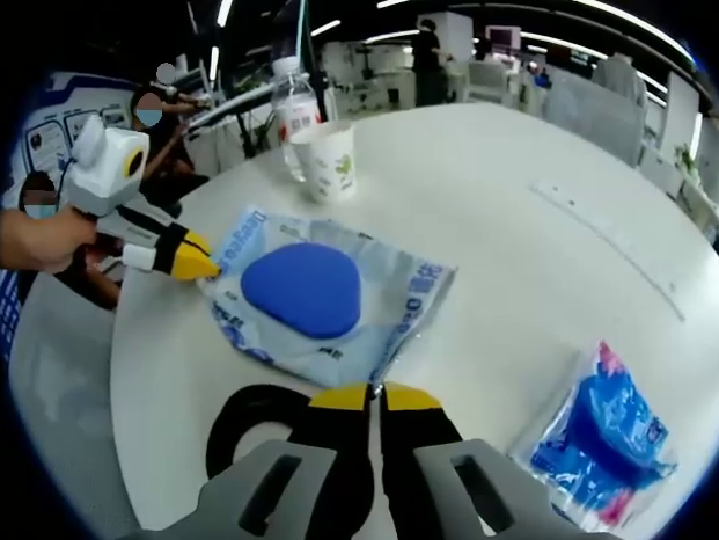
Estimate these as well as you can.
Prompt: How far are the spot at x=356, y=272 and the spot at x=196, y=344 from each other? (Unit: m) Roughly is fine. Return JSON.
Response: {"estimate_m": 0.15}

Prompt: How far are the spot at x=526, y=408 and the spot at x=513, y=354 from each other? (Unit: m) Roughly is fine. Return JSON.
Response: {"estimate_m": 0.04}

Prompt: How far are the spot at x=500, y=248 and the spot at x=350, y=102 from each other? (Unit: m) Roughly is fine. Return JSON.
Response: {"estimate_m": 4.73}

